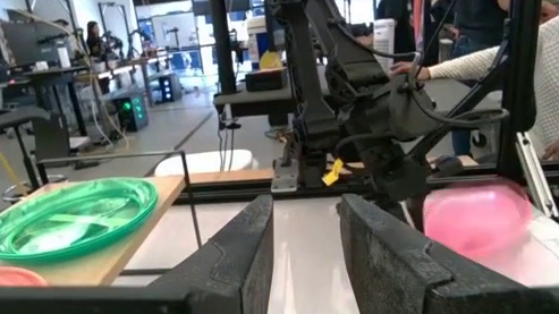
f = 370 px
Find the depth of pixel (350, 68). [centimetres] The camera is 48.9 cm from pixel (350, 68).
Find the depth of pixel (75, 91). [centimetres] The camera is 359.6 cm from pixel (75, 91).
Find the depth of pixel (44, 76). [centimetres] The camera is 341.5 cm from pixel (44, 76).
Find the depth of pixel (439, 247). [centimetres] The camera is 7.1 cm from pixel (439, 247).
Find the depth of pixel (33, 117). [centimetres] The camera is 254.7 cm from pixel (33, 117).
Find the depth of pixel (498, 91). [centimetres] The camera is 65.7 cm from pixel (498, 91).
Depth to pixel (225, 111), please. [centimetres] Depth: 107.1 cm.
